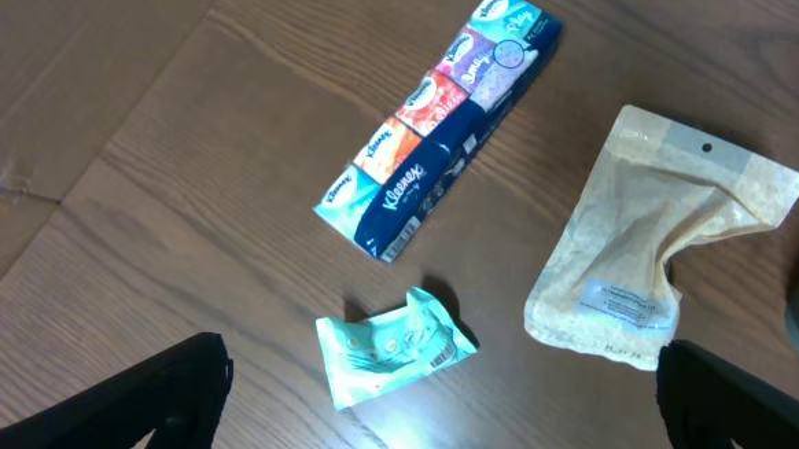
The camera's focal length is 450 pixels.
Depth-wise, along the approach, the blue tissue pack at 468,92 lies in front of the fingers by 31.6 centimetres.
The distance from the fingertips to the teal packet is 30.0 centimetres.
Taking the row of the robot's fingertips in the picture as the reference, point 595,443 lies below it.
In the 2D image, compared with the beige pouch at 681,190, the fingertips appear lower.
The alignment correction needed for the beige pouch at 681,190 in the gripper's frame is 19.8 centimetres right and 8.0 centimetres down.
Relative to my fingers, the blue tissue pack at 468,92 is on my right.
